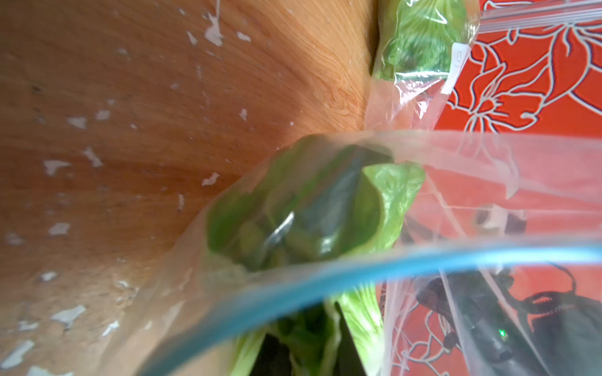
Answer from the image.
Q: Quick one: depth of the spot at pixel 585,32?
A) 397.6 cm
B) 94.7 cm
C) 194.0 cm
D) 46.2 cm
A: D
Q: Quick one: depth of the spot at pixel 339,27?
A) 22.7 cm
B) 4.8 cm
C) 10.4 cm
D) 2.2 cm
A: A
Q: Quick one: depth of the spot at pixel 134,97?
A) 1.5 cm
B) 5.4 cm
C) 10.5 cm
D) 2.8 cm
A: C
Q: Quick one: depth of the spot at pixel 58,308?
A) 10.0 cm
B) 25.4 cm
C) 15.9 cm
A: A
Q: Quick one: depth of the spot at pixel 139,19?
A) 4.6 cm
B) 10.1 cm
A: B
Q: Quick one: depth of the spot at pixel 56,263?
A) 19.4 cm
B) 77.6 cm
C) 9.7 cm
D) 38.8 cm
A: C
